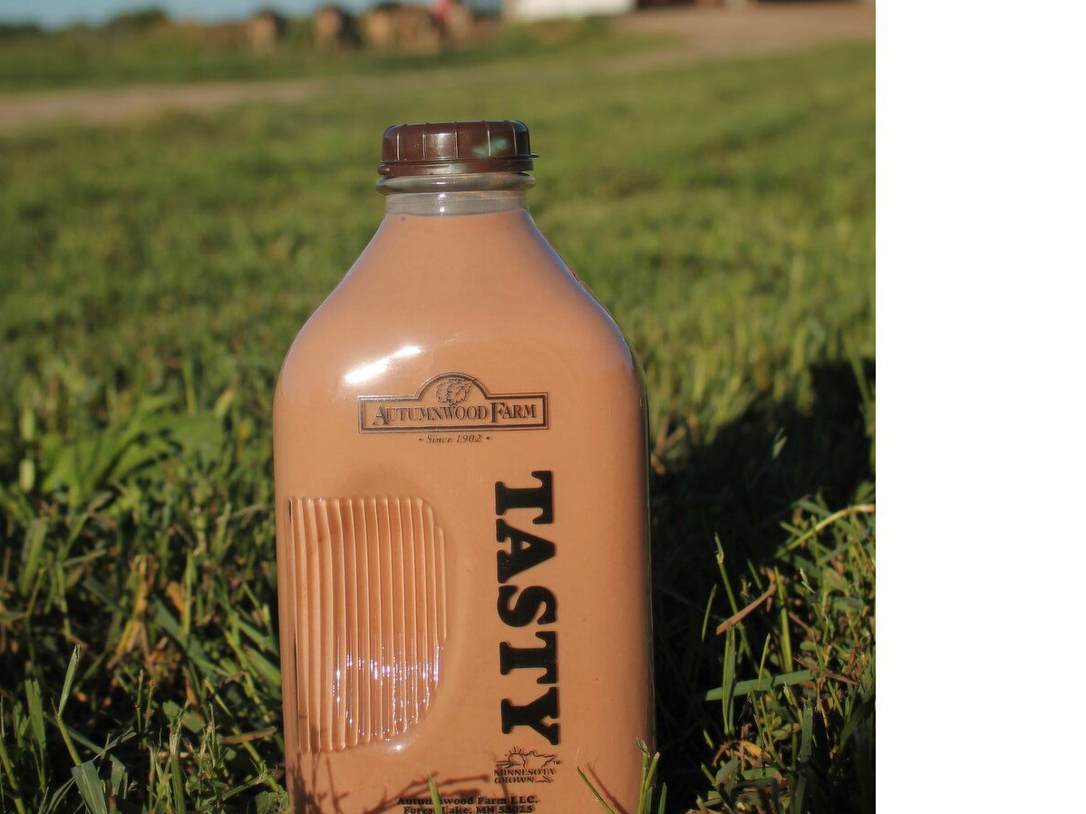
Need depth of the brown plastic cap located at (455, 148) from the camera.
645mm

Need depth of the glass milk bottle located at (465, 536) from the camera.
648mm

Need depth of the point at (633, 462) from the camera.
650mm

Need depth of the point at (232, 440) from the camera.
763mm

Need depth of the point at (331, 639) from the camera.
653mm

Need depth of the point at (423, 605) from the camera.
650mm

